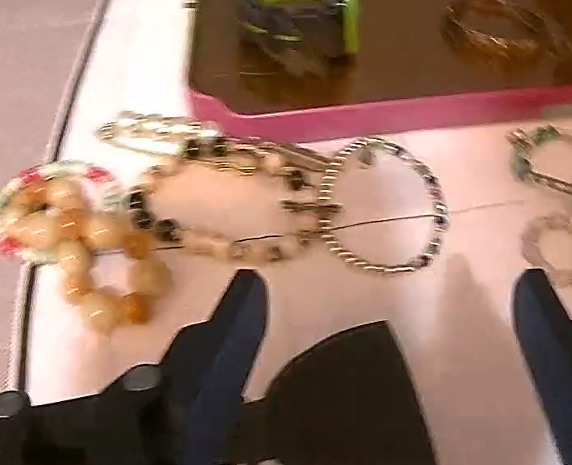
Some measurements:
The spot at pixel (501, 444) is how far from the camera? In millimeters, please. 128
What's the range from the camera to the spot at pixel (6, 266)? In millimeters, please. 167
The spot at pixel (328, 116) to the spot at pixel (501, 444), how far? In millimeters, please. 135
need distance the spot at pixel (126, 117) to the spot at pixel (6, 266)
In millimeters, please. 85
